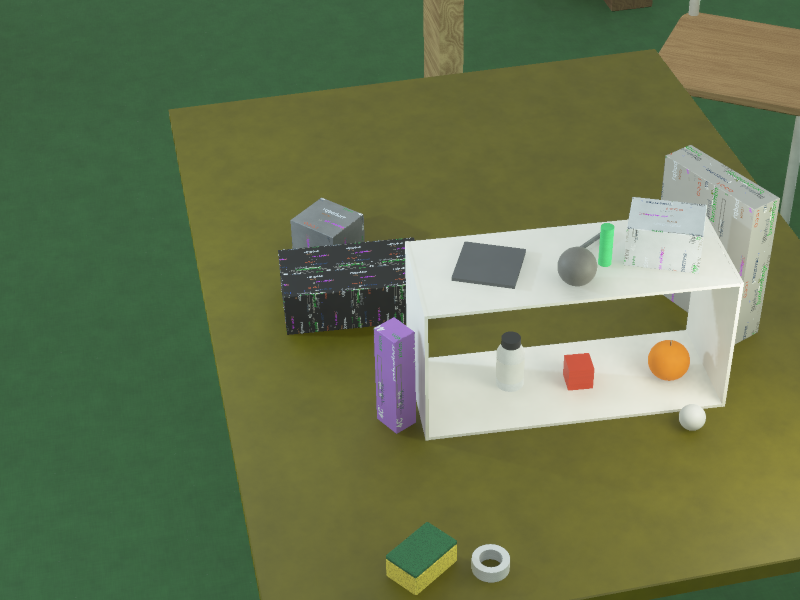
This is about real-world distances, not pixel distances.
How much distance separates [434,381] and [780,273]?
25.84 inches

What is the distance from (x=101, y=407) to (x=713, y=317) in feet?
5.768

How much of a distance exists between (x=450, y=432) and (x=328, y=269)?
37.8 centimetres

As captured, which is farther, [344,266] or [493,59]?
[493,59]

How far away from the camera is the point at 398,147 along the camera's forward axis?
2.868 metres

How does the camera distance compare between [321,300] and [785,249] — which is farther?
[785,249]

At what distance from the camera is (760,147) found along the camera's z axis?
172.98 inches

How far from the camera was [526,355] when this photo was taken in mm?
2352

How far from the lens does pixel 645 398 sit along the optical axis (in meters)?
2.265

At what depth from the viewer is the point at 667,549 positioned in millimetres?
2025

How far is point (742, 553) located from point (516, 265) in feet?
1.682

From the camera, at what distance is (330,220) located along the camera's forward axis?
2.550 meters

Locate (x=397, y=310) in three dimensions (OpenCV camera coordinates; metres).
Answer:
(-0.004, 0.017, 2.413)

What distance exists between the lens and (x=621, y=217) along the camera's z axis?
8.739ft

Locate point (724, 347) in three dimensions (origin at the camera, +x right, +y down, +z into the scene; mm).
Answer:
(486, 71, 2212)

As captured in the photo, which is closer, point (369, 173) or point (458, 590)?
point (458, 590)

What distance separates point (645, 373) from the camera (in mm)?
2312
